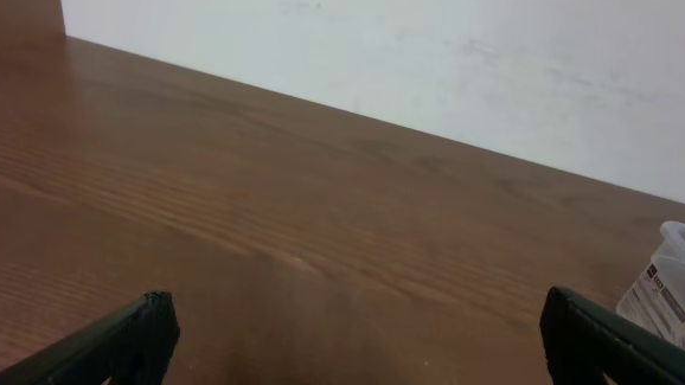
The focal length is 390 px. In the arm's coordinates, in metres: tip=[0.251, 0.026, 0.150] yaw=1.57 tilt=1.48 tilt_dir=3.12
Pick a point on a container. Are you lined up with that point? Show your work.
Container: at (672, 302)
Spot straight below the gripper: below the picture
Error right in the picture ≈ 0.286 m
Error up in the picture ≈ 0.138 m
Picture right, in the arm's axes = (cos(yaw), sin(yaw)) = (cos(1.57), sin(1.57)) = (0.001, 1.000)
Picture up, in the arm's axes = (-sin(yaw), cos(yaw)) = (-1.000, 0.001)
Move = error right · picture right + error up · picture up = 0.286 · (0.001, 1.000) + 0.138 · (-1.000, 0.001) = (-0.138, 0.286) m
Target = tip + move = (0.251, 0.026) + (-0.138, 0.286) = (0.113, 0.312) m
Length of the move = √((-0.138)² + 0.286²) = 0.318 m
Lined up (within 0.02 m)? 0.318 ≥ 0.02, so no
